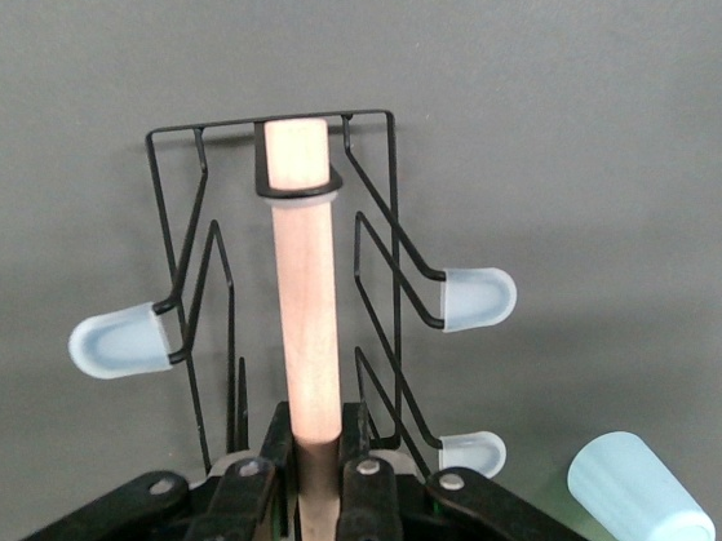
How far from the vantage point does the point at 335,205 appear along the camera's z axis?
1.058ft

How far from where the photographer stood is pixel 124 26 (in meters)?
0.27

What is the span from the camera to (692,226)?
37.6cm

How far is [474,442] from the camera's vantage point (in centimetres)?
17.5

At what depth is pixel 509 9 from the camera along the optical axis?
1.009ft

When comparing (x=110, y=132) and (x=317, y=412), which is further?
(x=110, y=132)

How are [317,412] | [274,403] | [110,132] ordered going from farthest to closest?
[274,403] → [110,132] → [317,412]

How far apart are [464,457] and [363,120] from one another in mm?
213

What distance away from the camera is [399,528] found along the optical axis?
0.300ft

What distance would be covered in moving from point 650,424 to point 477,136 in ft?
0.96

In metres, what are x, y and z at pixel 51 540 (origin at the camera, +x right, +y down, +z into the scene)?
(-0.059, 0.051, 0.093)

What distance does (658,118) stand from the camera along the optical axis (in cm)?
34.6

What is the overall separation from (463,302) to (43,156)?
26.4 centimetres

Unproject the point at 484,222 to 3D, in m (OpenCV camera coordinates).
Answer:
(0.085, -0.033, 0.345)

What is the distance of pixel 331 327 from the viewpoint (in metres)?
0.12

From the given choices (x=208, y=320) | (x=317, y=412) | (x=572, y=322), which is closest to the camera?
(x=317, y=412)

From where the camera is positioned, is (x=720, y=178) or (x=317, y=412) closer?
(x=317, y=412)

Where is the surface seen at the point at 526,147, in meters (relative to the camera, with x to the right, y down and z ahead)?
(0.111, -0.082, 0.335)

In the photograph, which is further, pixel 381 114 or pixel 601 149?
pixel 601 149

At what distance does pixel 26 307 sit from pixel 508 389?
0.34 meters

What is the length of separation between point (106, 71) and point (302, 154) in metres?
0.23

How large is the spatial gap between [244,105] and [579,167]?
8.95 inches

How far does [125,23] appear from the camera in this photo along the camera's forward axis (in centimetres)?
27.3
